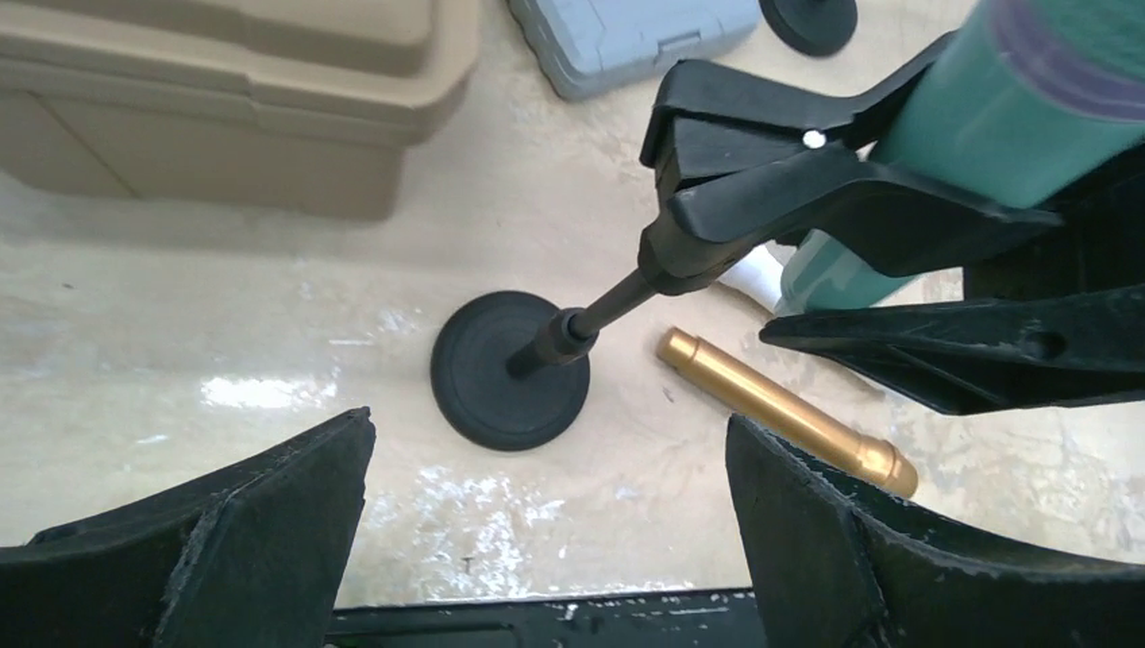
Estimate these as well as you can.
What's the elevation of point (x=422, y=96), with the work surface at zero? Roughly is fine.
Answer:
0.19 m
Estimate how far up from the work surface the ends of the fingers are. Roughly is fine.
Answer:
0.25 m
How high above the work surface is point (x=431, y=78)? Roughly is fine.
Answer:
0.19 m
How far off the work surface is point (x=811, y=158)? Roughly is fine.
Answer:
0.31 m
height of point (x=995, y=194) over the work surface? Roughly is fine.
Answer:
0.32 m
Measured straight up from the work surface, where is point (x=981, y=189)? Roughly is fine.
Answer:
0.32 m
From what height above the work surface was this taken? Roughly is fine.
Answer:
0.40 m
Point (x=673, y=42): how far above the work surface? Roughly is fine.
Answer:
0.05 m
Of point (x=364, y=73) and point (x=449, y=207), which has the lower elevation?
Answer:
Point (x=449, y=207)
